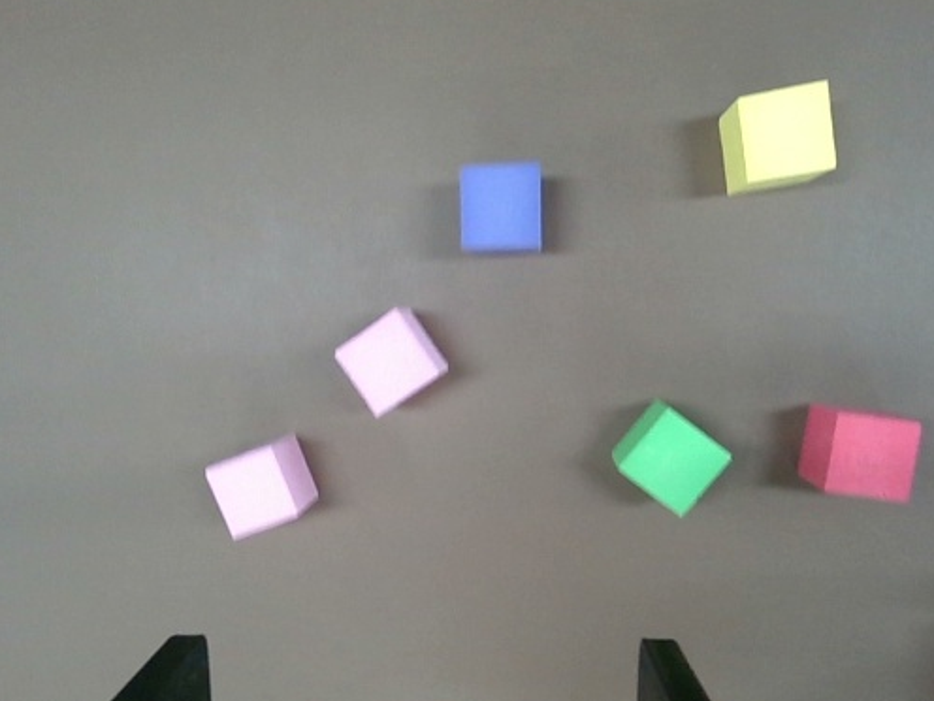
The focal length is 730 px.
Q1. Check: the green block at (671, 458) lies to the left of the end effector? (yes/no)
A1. No

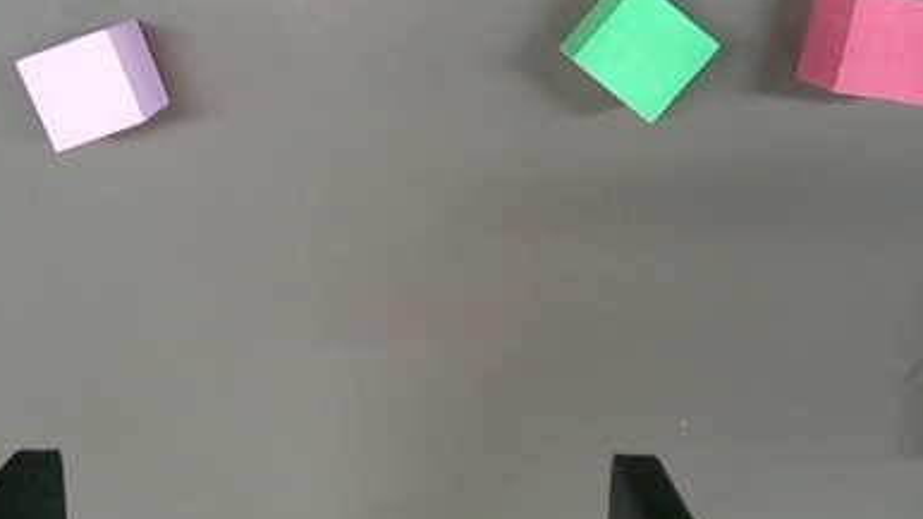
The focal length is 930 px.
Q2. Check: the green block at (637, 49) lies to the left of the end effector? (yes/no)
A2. No

